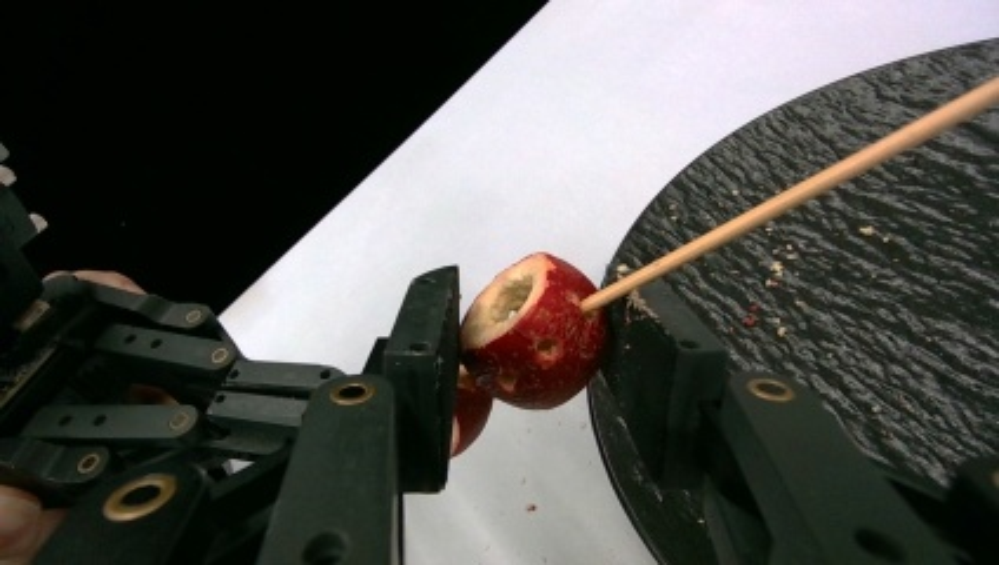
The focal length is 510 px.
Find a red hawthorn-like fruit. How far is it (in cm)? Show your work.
Position in the image: (531, 340)
Edges: (485, 387), (590, 282)
Span in pixels = √((590 - 485)² + (387 - 282)²) = 148 px
Physical span ≈ 2.7 cm
Depth = focal length · physical span / span in pixels = 510 · 2.7 / 148 = 9.3 cm
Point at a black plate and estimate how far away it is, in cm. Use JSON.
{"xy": [844, 300], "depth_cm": 15.9}
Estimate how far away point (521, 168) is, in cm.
33.3
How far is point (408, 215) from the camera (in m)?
0.380
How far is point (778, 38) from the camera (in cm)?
26.9
